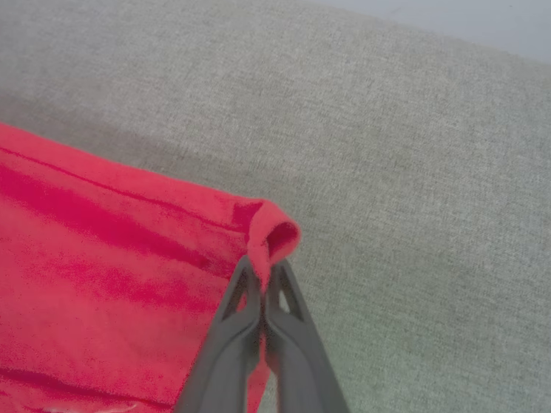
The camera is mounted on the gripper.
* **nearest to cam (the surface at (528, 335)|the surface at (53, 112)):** the surface at (528, 335)
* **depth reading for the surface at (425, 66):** 231 millimeters
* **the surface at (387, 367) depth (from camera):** 169 millimeters
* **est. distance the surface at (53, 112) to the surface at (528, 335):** 276 millimeters
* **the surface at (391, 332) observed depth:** 173 millimeters
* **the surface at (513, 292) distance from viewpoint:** 182 millimeters
